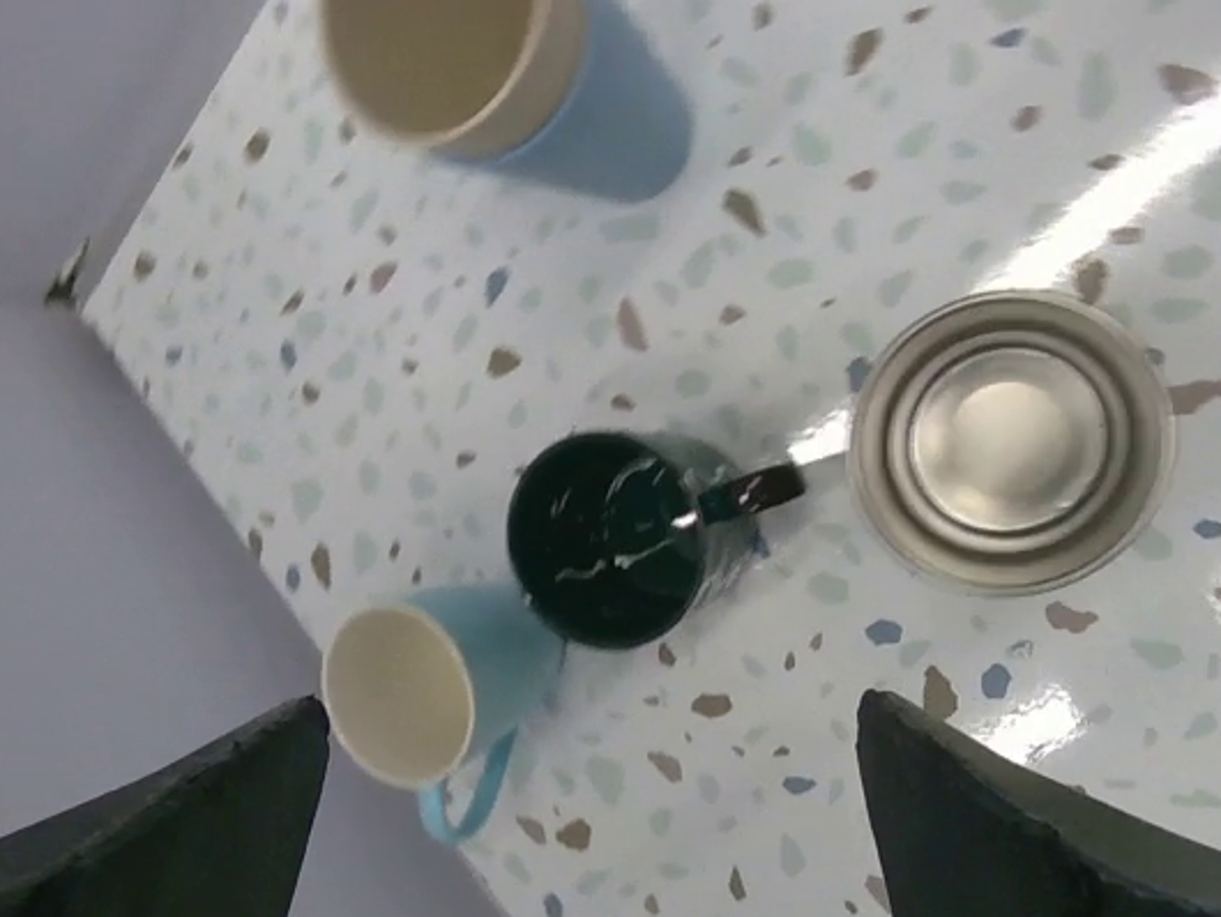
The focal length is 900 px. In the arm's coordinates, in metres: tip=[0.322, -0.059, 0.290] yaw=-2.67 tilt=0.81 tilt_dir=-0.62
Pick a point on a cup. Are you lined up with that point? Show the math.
Cup: pixel (549, 91)
Spot straight below the gripper: (889, 532)
Error right in the image ≈ -0.087 m
Error up in the image ≈ 0.151 m
Image right, in the arm's axes = (cos(yaw), sin(yaw)) = (cos(-2.67), sin(-2.67)) = (-0.891, -0.454)
Image up, in the arm's axes = (-sin(yaw), cos(yaw)) = (0.454, -0.891)
Move = error right · image right + error up · image up = -0.087 · (-0.891, -0.454) + 0.151 · (0.454, -0.891) = (0.146, -0.095) m
Target = tip + move = (0.322, -0.059) + (0.146, -0.095) = (0.468, -0.154) m
Distance to move = √(0.146² + (-0.095)²) = 0.174 m
Lined up (within 0.02 m)? 0.174 ≥ 0.02, so no
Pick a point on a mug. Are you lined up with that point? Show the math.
Mug: pixel (431, 678)
Spot straight below the gripper: (889, 532)
Error right in the image ≈ -0.189 m
Error up in the image ≈ -0.070 m
Image right, in the arm's axes = (cos(yaw), sin(yaw)) = (cos(-2.67), sin(-2.67)) = (-0.891, -0.454)
Image up, in the arm's axes = (-sin(yaw), cos(yaw)) = (0.454, -0.891)
Move = error right · image right + error up · image up = -0.189 · (-0.891, -0.454) + (-0.070) · (0.454, -0.891) = (0.137, 0.148) m
Target = tip + move = (0.322, -0.059) + (0.137, 0.148) = (0.459, 0.089) m
Distance to move = √(0.137² + 0.148²) = 0.202 m
Lined up (within 0.02 m)? 0.202 ≥ 0.02, so no
